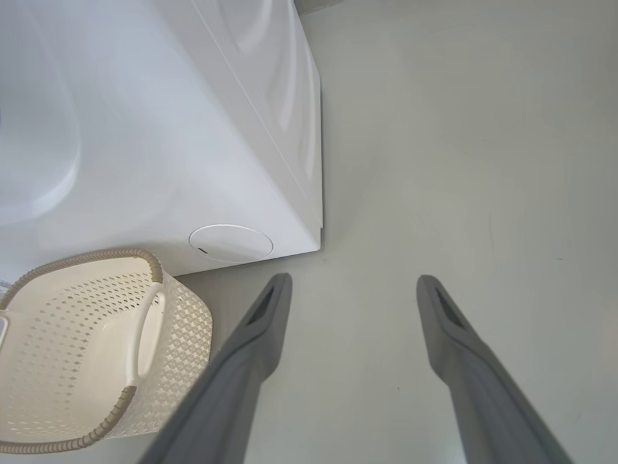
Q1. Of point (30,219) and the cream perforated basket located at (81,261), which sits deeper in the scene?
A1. When point (30,219) and the cream perforated basket located at (81,261) are compared by camera distance, the farther is the cream perforated basket located at (81,261).

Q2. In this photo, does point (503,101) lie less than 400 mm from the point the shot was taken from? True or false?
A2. false

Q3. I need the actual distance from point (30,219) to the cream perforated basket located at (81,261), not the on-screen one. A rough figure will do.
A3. Point (30,219) and the cream perforated basket located at (81,261) are 89 mm apart.

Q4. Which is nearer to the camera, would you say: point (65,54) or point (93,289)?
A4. In this photo, of point (65,54) and point (93,289), the one closer to the camera is point (65,54).

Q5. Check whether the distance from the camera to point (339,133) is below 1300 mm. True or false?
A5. true

